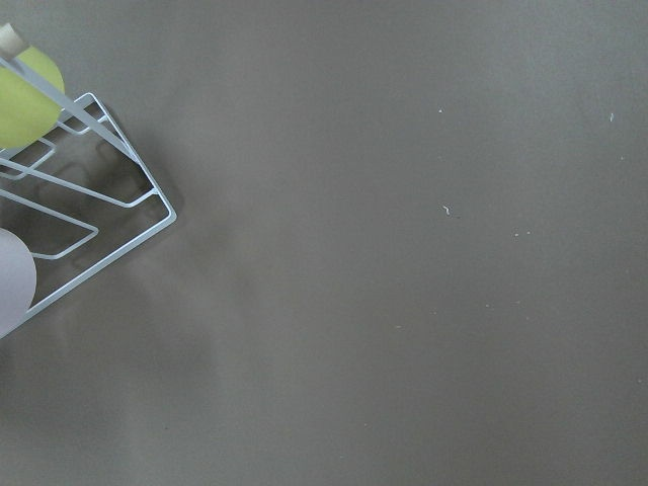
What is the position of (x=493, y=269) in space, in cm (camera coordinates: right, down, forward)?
(13.9, 2.0, 38.7)

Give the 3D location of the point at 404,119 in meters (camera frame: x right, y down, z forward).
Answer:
(0.069, -0.109, 0.407)

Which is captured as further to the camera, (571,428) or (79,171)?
(79,171)

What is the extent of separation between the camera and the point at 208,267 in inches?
15.33

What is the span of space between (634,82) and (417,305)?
27.5 cm

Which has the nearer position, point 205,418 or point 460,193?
point 205,418

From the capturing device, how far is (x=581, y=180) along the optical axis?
39.7cm

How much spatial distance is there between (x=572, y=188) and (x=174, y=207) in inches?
13.21

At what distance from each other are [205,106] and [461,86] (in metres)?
0.224

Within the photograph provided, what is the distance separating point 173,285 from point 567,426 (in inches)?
13.14

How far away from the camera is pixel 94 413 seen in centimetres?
37.3

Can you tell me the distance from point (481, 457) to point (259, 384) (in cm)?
18.2

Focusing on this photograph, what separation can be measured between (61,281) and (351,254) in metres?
0.240

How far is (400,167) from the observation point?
400mm

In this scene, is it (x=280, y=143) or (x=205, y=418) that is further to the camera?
(x=280, y=143)

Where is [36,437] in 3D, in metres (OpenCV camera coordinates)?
(-0.228, 0.152, 0.371)

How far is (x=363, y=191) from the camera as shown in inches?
15.65

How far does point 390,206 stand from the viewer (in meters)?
0.396

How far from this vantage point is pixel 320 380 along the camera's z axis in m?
0.375

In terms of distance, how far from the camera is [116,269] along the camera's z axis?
390mm

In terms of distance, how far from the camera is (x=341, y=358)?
0.378 metres
